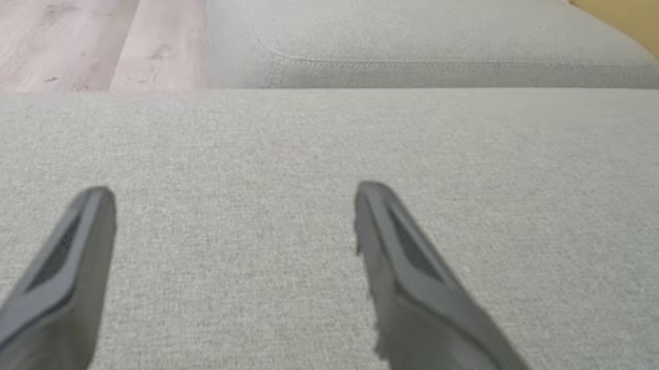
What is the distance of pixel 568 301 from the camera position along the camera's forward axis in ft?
1.004

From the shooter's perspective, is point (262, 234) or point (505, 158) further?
point (505, 158)

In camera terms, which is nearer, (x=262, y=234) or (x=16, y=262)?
(x=16, y=262)

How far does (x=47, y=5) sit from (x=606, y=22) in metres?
1.766

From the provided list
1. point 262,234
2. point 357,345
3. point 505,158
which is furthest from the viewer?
point 505,158

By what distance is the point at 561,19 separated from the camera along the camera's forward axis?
89.3 cm

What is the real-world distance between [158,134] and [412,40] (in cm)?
44.2

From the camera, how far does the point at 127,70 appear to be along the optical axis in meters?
1.503

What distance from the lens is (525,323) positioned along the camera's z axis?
29.2cm

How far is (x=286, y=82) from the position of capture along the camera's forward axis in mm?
719

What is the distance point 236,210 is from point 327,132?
12.0 centimetres

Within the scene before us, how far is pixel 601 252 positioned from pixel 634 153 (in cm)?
13.6

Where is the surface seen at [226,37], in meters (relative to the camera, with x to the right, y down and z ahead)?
(-0.160, -0.231, 0.927)

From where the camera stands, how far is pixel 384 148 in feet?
1.364

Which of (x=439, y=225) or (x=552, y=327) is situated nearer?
(x=552, y=327)

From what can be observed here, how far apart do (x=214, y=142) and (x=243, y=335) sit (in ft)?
0.581

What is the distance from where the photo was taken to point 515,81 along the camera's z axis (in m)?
0.781

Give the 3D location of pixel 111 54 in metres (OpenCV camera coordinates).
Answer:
(-0.607, -0.367, 1.610)

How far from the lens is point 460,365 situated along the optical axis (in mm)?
75

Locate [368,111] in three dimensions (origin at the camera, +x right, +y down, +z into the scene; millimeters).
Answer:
(29, -58, 484)

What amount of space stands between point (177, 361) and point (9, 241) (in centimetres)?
12.0

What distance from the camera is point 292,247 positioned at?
1.031 feet

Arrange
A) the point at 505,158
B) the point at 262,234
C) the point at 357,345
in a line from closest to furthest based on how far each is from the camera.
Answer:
the point at 357,345 < the point at 262,234 < the point at 505,158
